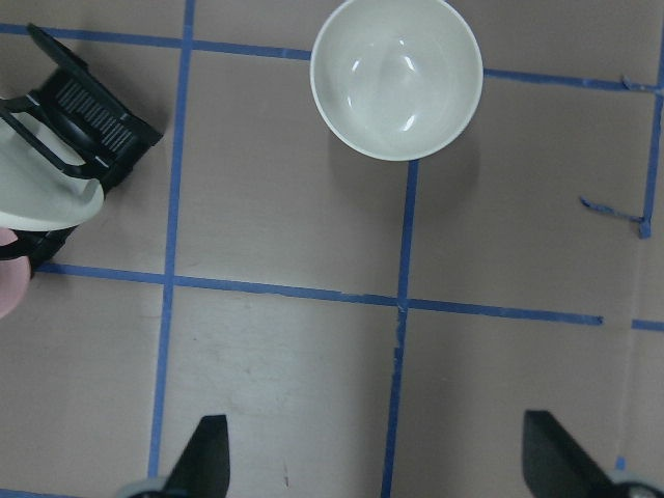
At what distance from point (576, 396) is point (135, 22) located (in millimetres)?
592

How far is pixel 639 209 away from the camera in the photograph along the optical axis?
0.493 m

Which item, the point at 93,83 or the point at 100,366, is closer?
the point at 93,83

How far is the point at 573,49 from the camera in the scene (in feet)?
1.606

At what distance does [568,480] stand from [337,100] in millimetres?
401

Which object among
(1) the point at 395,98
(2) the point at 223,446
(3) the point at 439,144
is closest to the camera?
(2) the point at 223,446

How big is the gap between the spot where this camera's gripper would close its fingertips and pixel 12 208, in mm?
325

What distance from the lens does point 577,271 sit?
49.4 cm

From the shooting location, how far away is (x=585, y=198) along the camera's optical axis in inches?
19.38

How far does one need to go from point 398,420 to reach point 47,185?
402 mm

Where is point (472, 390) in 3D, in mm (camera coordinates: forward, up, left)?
(497, -144, -142)

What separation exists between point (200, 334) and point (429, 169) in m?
0.289

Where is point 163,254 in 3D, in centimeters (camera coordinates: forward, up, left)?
(49.2, -0.4, 17.5)

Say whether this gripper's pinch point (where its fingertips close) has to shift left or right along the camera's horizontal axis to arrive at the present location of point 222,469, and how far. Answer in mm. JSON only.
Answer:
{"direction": "left", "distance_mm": 45}

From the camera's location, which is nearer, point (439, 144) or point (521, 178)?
point (439, 144)

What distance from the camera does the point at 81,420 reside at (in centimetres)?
49.6

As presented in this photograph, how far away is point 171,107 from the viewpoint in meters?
0.488

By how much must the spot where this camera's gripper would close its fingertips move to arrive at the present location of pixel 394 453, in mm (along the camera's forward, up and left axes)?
(339, -153, -50)

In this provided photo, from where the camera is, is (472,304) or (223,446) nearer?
(223,446)

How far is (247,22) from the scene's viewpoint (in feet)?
1.597

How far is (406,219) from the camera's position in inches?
19.41

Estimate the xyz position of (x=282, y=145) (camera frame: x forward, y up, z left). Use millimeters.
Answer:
(490, 107, 53)

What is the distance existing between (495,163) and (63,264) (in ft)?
1.486

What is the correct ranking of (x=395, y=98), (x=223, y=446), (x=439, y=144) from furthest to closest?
(x=395, y=98)
(x=439, y=144)
(x=223, y=446)

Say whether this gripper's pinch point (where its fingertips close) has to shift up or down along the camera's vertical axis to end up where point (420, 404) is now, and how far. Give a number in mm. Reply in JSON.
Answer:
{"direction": "down", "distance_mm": 101}

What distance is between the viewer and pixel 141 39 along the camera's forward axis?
48.6cm

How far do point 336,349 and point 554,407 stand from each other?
23.4 cm
